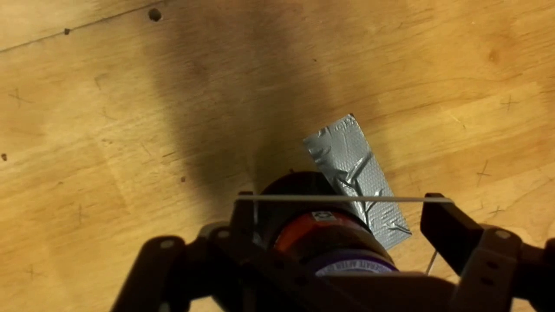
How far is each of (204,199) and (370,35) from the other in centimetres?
19.1

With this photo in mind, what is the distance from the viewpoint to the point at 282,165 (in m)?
0.268

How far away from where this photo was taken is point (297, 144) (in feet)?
0.872

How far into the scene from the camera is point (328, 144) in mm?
266

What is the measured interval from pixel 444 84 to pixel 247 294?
246 mm

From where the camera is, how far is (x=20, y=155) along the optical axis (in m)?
0.253

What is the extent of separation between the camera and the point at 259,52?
0.251 m

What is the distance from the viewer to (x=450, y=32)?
257 millimetres

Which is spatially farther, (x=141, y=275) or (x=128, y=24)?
(x=128, y=24)

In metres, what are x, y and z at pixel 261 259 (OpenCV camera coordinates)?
(-0.005, 0.030, 0.093)

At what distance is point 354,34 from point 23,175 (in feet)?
0.946

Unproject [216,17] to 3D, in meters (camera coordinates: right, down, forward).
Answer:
(-0.048, -0.108, 0.245)

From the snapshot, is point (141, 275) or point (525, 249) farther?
point (525, 249)

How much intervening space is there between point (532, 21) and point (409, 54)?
0.104 metres

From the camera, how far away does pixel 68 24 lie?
23.9cm

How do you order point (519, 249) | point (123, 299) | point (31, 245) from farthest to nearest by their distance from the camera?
point (31, 245) → point (519, 249) → point (123, 299)

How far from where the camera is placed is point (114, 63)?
0.246 m
